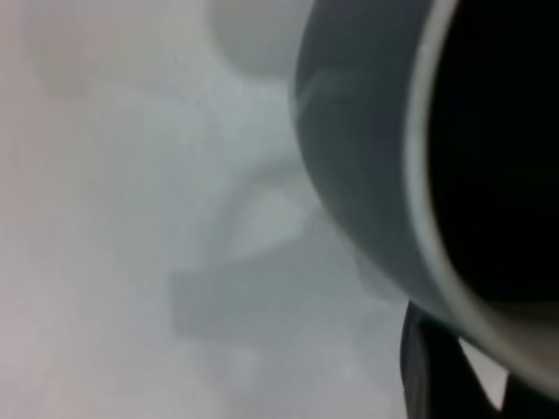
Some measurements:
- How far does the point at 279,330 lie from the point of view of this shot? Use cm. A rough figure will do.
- 18 centimeters.
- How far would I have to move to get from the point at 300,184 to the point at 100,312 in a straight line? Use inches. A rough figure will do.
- 3 inches.
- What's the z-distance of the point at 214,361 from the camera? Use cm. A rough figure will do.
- 18 centimeters.
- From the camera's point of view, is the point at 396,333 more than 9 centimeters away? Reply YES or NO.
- YES.
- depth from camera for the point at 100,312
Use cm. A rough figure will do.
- 17 centimeters.
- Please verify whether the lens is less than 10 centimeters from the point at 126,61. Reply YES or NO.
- NO.
